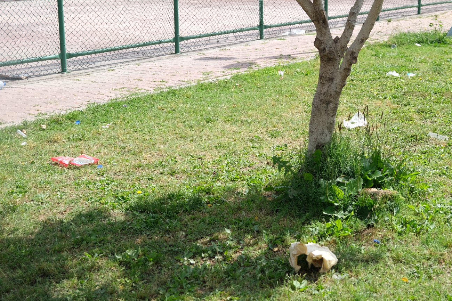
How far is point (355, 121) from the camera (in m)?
5.689
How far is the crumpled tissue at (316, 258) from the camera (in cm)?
313.7
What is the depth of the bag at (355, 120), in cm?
573.2
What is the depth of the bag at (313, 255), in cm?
313.7
